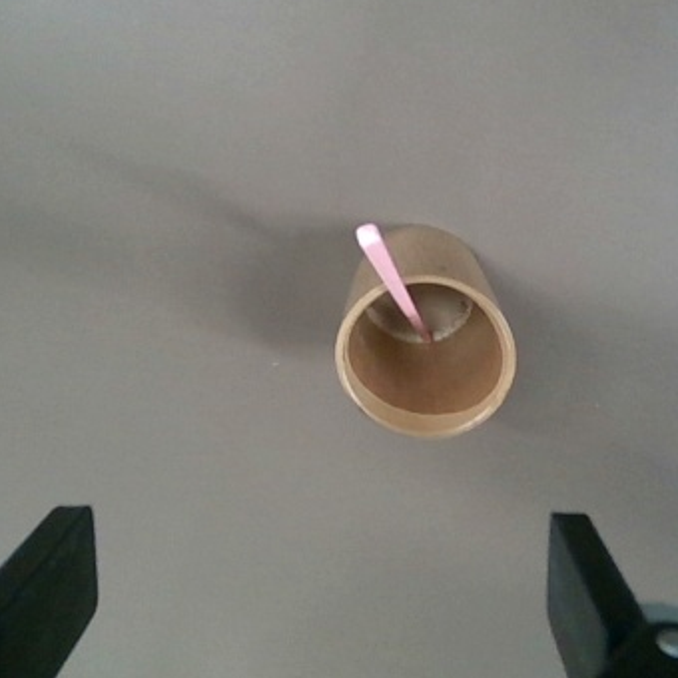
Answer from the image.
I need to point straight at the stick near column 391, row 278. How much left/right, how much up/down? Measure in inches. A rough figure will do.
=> About 1 inch to the right and 1 inch up.
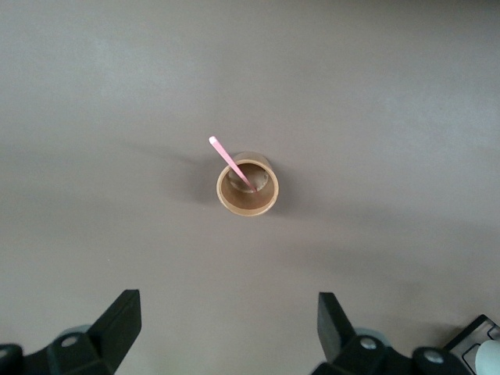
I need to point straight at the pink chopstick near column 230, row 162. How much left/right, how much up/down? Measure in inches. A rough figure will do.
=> About 1 inch to the left and 3 inches up.
